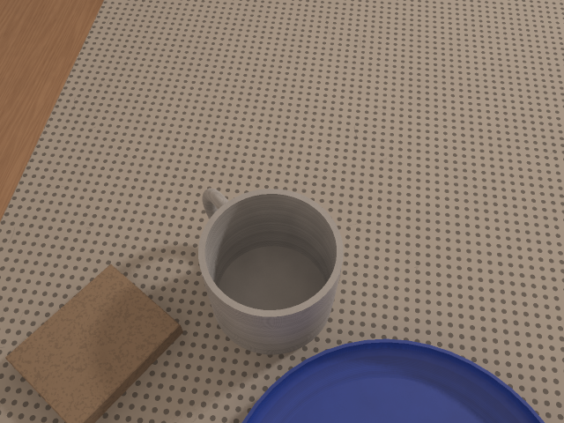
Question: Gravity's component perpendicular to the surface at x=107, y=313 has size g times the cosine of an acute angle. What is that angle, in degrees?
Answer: 0

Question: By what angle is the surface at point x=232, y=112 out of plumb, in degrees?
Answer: 90

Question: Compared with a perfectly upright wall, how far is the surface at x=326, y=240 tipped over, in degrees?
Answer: 0

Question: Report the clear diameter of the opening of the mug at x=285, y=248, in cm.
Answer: 8.7

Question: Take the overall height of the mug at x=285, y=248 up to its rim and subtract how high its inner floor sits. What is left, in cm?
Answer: 7.4

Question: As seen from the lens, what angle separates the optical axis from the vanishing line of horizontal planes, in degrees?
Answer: 58

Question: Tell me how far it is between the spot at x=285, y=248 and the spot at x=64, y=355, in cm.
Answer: 18.1

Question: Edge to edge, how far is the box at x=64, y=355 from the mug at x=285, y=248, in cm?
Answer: 2.5

